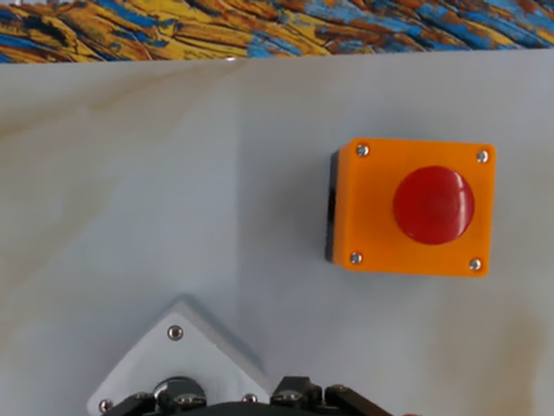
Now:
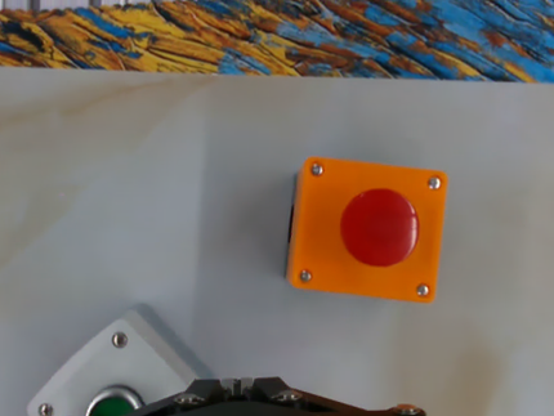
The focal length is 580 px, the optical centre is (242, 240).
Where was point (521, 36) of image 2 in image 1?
[552, 1]
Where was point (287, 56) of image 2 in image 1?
[317, 34]
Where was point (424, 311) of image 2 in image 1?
[474, 284]
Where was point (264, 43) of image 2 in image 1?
[292, 23]
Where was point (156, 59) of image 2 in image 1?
[183, 47]
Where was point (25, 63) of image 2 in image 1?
[49, 59]
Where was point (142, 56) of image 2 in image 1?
[168, 44]
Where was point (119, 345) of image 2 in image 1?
[174, 338]
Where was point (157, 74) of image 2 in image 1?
[183, 62]
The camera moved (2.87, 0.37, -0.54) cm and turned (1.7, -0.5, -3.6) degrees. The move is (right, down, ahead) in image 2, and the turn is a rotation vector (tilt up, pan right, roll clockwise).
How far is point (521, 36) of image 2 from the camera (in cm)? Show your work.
In image 1: (552, 1)
Lens distortion: small
With the camera's turn undone = (552, 1) rotated by (-1.7, 0.5, 3.6) degrees = (569, 40)
Parallax in x = 569 - 521 = 48 px
Pixels from centre = 569 - 242 = 327 px
Depth = (focal length × move right - pixels from centre × move ahead) / parallax = (580 × 2.87 - 327 × (-0.54)) / 48 = (1664.6 - (-176.58)) / 48 = 1841.18 / 48 = 38.4 cm
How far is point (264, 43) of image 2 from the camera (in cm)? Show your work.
In image 1: (292, 23)
Lens distortion: small
With the camera's turn undone = (292, 23) rotated by (-1.7, 0.5, 3.6) degrees = (309, 46)
Parallax in x = 309 - 264 = 45 px
Pixels from centre = 309 - 242 = 67 px
Depth = (focal length × move right - pixels from centre × move ahead) / parallax = (580 × 2.87 - 67 × (-0.54)) / 45 = (1664.6 - (-36.18)) / 45 = 1700.78 / 45 = 37.8 cm
